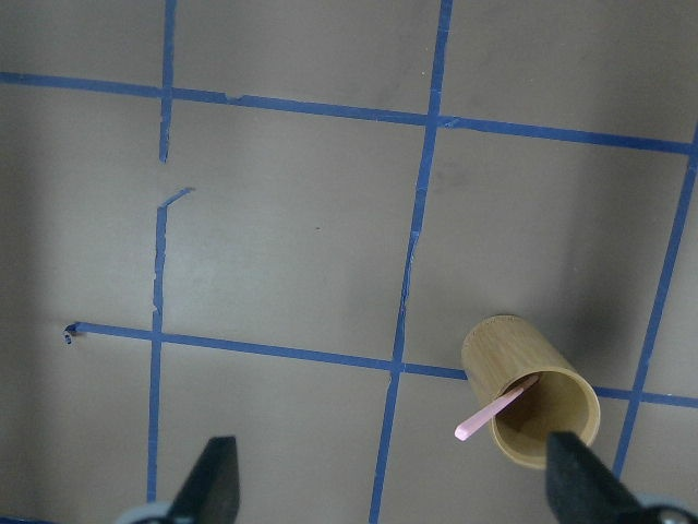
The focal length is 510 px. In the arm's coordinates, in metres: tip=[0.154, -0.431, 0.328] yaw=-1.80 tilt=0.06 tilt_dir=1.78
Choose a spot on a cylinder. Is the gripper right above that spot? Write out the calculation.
Cylinder: at (505, 349)
Where the gripper would land: (383, 274)
Offset right in the image ≈ 0.099 m
Offset up in the image ≈ -0.049 m
Image right, in the arm's axes = (cos(yaw), sin(yaw)) = (cos(-1.80), sin(-1.80)) = (-0.227, -0.974)
Image up, in the arm's axes = (-sin(yaw), cos(yaw)) = (0.974, -0.227)
Move = offset right * image right + offset up * image up = 0.099 * (-0.227, -0.974) + (-0.049) * (0.974, -0.227) = (-0.070, -0.085) m
Target = tip + move = (0.154, -0.431) + (-0.070, -0.085) = (0.084, -0.516) m
Distance to move = sqrt((-0.070)^2 + (-0.085)^2) = 0.110 m
Lined up (within 0.02 m)? 0.110 >= 0.02, so no
